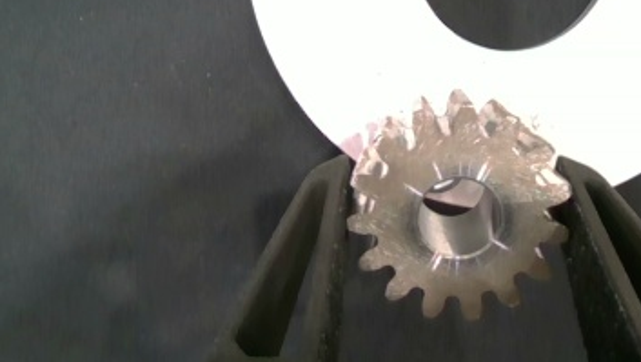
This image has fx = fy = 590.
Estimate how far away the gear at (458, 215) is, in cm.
11.0
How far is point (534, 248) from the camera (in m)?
0.108
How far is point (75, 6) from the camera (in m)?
0.164
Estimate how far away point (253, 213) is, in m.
0.178
